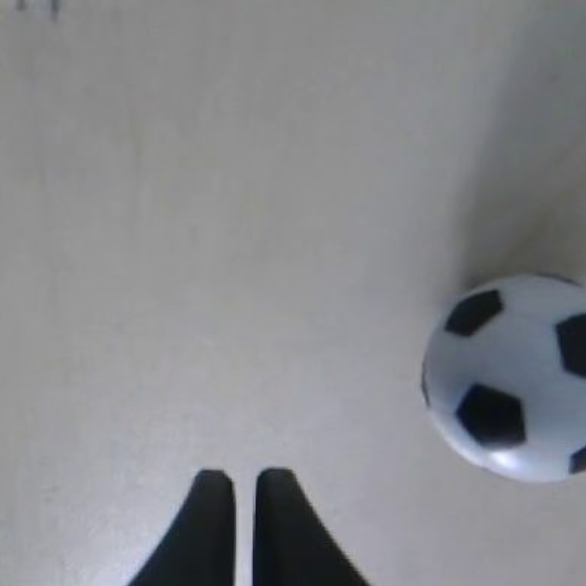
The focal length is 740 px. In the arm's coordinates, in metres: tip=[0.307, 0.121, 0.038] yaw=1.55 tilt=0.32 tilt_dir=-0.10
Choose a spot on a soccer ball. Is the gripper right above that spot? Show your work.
Soccer ball: pixel (532, 366)
Spot straight below the gripper: (253, 354)
Gap right in the image ≈ 0.042 m
Gap up in the image ≈ 0.025 m
Image right, in the arm's axes = (cos(yaw), sin(yaw)) = (cos(1.55), sin(1.55)) = (0.021, 1.000)
Image up, in the arm's axes = (-sin(yaw), cos(yaw)) = (-1.000, 0.021)
Move = gap right · image right + gap up · image up = 0.042 · (0.021, 1.000) + 0.025 · (-1.000, 0.021) = (-0.024, 0.043) m
New position = tip + move = (0.307, 0.121) + (-0.024, 0.043) = (0.283, 0.164) m
Length of the move = √((-0.024)² + 0.043²) = 0.049 m
Lined up (within 0.02 m)? 0.049 ≥ 0.02, so no
